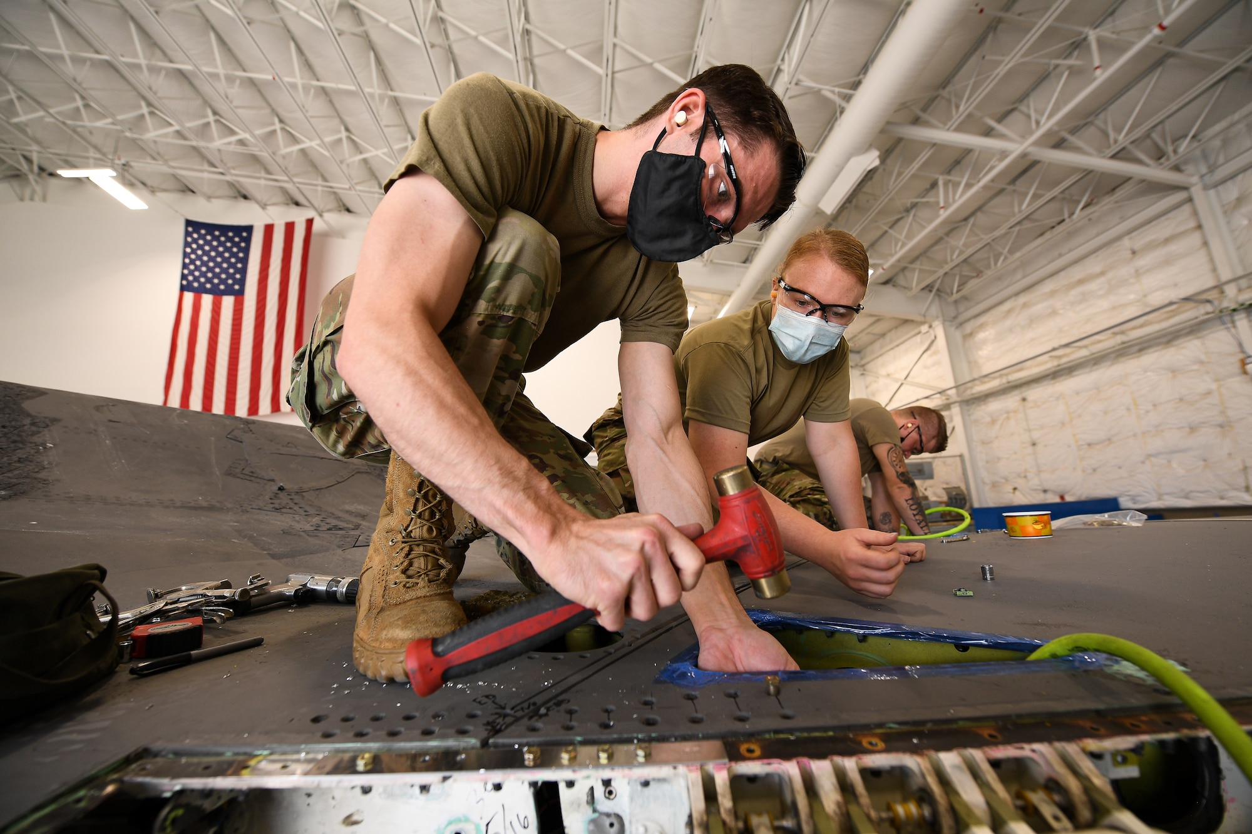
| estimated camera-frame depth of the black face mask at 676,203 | 70.6 centimeters |
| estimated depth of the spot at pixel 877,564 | 74.5 centimeters |
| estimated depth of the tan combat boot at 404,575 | 64.0 centimeters |
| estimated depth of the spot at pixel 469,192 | 56.8 centimeters |
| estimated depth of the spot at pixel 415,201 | 54.5 centimeters |
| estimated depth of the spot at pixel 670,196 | 70.4 centimeters |
